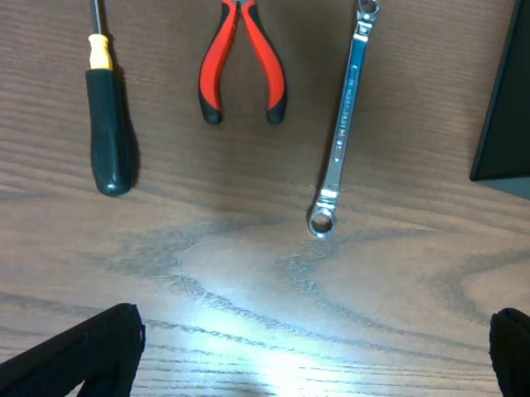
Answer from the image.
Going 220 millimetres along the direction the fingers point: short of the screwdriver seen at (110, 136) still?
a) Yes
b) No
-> b
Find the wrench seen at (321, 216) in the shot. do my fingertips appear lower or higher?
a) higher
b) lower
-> b
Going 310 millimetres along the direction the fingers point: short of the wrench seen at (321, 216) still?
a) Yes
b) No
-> b
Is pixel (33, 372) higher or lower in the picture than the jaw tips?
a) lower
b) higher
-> a
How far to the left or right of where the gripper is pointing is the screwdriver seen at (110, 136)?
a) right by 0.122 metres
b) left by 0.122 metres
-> b
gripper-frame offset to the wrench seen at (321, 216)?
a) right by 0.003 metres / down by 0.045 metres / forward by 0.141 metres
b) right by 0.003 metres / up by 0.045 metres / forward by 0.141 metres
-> a
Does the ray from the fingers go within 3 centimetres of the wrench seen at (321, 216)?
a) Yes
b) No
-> b
